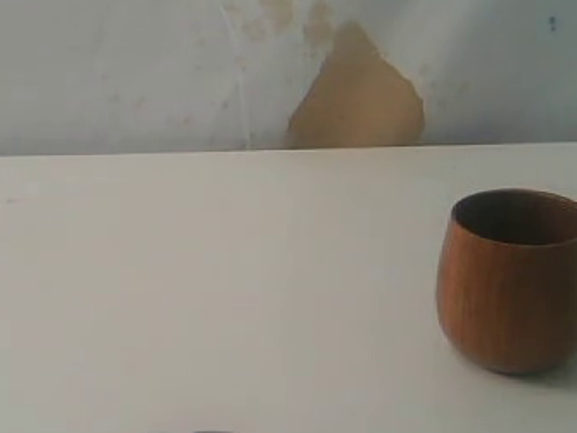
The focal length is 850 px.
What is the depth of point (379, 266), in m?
0.528
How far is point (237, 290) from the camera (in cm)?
51.5
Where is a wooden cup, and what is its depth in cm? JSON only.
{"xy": [519, 254], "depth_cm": 38.1}
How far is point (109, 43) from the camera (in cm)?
70.5
